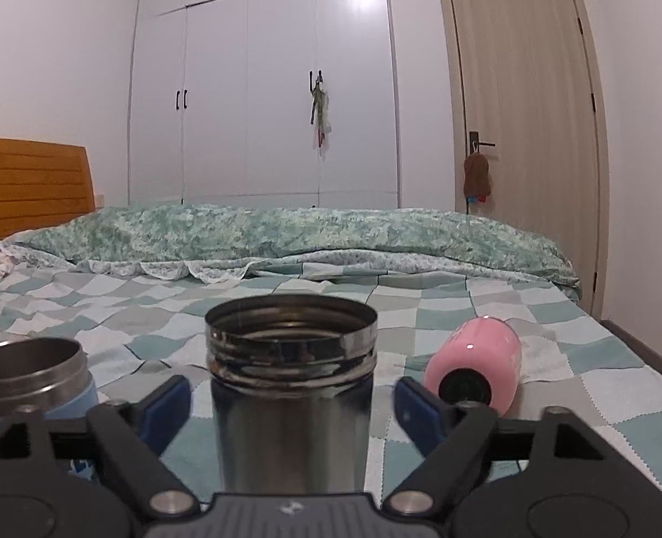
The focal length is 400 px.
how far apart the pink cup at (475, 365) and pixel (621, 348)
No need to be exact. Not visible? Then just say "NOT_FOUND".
approximately 1 foot
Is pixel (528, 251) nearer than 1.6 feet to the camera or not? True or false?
false
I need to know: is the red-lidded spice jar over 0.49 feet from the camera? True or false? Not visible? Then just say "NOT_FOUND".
NOT_FOUND
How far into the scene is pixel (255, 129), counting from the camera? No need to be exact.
approximately 7 feet
